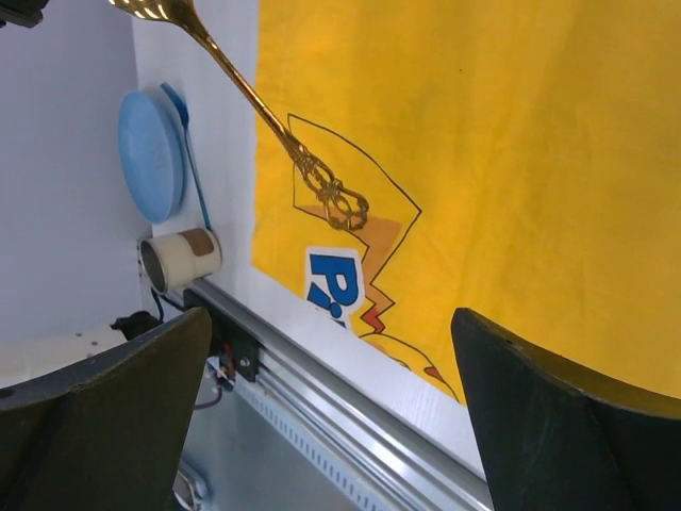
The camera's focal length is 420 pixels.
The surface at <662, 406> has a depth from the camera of 7.0 cm.
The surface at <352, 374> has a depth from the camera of 43.2 cm.
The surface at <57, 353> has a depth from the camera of 44.0 cm.
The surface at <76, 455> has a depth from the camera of 7.3 cm.
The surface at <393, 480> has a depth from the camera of 42.3 cm.
